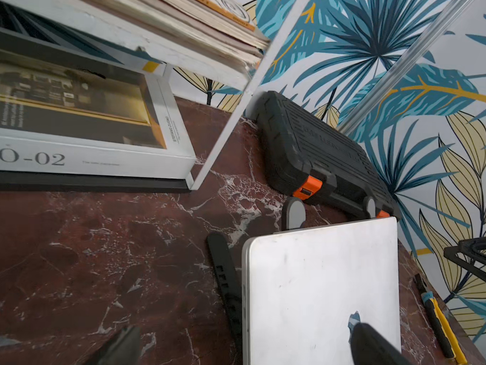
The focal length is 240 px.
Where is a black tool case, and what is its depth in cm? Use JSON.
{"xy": [320, 168], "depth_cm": 46.6}
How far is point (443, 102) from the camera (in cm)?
67.1
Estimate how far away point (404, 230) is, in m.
0.744
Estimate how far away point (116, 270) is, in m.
0.240
